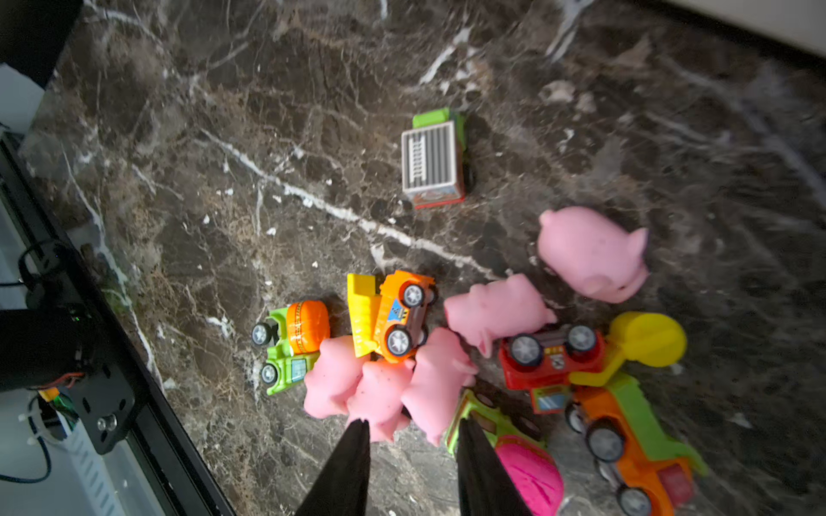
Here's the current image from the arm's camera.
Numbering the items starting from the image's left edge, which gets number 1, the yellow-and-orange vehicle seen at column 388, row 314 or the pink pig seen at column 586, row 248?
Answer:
the yellow-and-orange vehicle
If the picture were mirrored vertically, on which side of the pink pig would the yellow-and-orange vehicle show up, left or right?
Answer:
left
